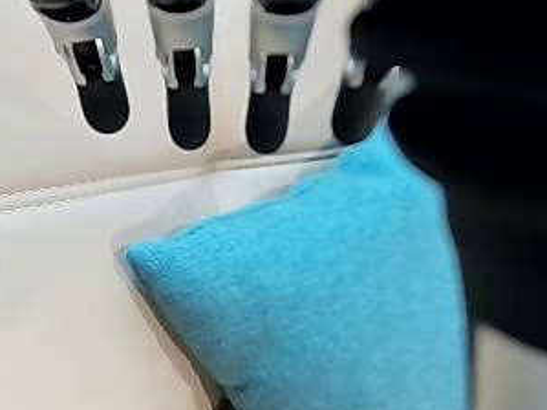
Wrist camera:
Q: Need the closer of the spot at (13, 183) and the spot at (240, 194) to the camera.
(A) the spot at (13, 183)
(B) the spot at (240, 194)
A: (A)
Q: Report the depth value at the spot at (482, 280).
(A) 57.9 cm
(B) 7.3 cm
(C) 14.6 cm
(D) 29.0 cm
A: (B)
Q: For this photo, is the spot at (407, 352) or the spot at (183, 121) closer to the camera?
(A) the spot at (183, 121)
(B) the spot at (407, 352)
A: (A)
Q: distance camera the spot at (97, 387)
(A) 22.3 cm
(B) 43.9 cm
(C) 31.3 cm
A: (C)
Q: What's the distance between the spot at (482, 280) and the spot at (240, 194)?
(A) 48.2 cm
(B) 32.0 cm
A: (B)
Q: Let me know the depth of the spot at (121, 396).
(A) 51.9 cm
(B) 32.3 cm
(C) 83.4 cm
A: (B)
